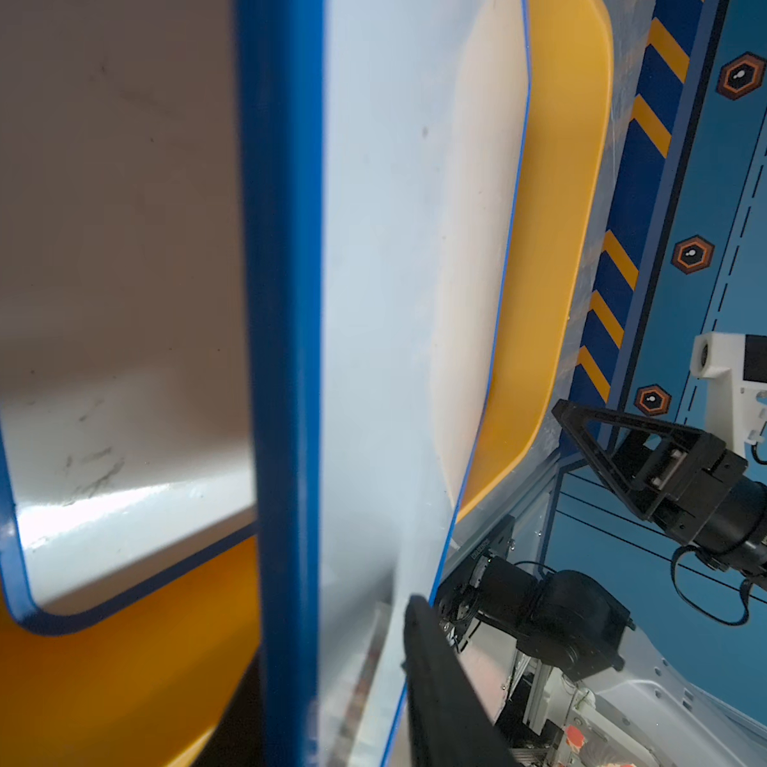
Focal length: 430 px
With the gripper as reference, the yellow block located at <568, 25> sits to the right.
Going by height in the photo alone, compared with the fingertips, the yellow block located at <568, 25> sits higher.
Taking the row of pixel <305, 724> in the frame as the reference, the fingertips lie above it.
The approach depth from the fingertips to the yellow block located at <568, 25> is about 21.6 cm.
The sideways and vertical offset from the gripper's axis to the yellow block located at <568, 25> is 11.1 cm right and 14.0 cm up.
